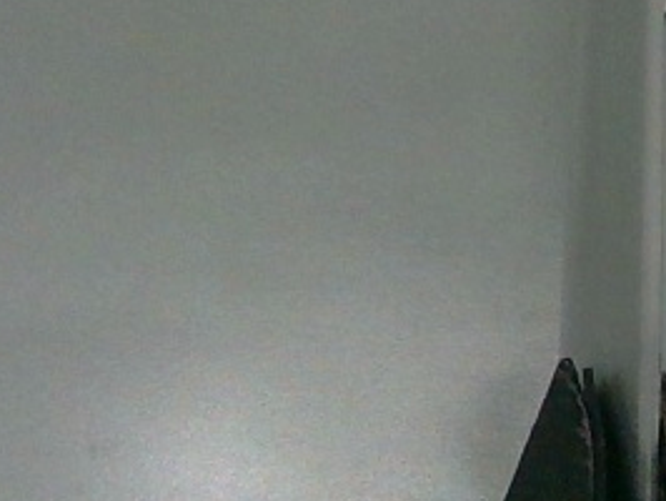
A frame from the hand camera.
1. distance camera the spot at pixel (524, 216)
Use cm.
11.0 centimetres.
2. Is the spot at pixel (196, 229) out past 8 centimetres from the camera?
Yes.
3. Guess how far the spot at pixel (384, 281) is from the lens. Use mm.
111 millimetres.
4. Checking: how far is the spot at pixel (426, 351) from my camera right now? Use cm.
10.7 centimetres.
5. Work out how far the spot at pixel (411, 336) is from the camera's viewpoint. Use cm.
10.8 centimetres.
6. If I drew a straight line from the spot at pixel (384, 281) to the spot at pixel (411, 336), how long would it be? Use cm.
0.7 centimetres.
